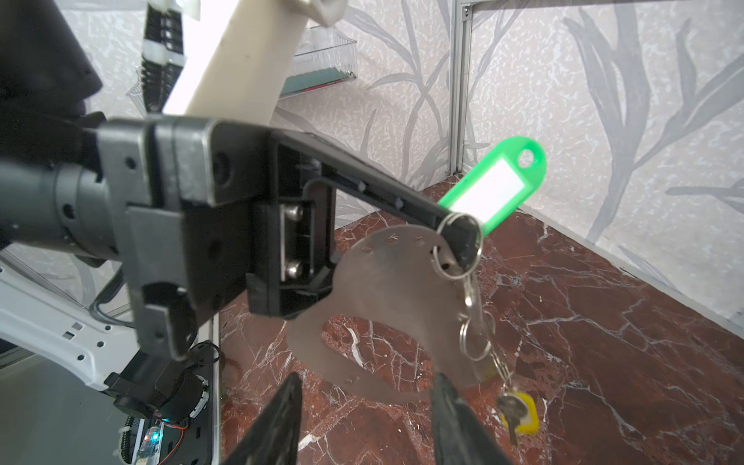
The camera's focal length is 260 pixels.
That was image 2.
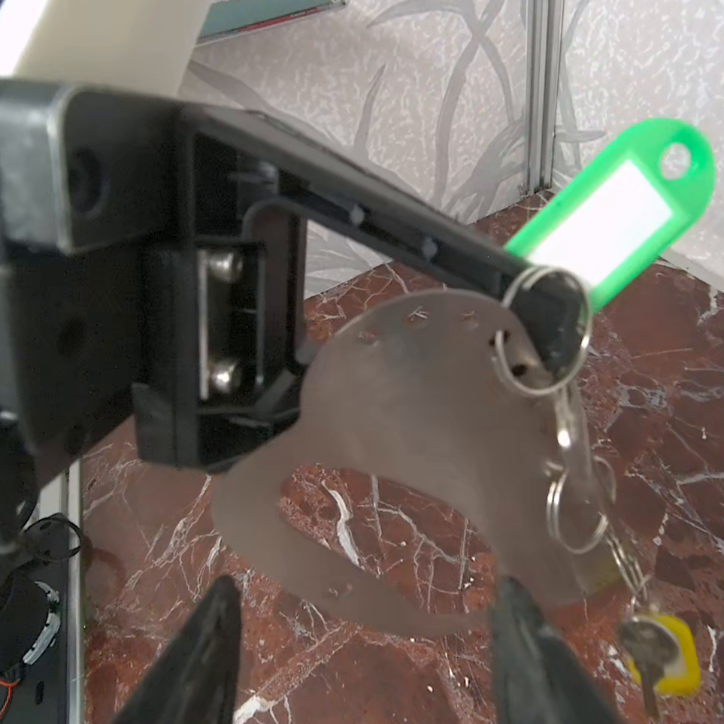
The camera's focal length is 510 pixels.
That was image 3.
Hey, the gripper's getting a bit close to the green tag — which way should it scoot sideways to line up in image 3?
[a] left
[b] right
b
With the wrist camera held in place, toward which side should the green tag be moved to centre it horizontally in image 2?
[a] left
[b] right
a
